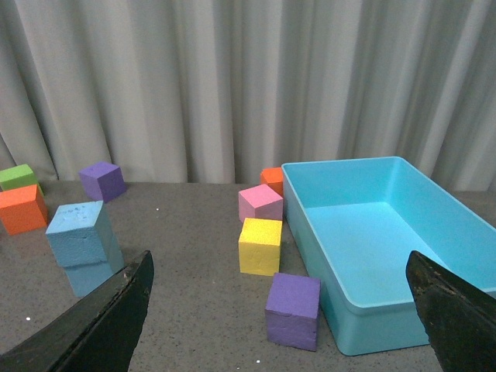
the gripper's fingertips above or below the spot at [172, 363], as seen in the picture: above
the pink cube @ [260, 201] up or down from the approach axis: down
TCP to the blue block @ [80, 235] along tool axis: 22.2 centimetres
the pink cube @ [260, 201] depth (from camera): 52.9 centimetres
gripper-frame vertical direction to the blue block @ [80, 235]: down
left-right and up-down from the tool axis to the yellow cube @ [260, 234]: right: 0.9 centimetres and down: 20.8 centimetres
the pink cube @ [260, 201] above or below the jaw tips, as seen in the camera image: above
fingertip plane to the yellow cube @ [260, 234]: 27.7 centimetres
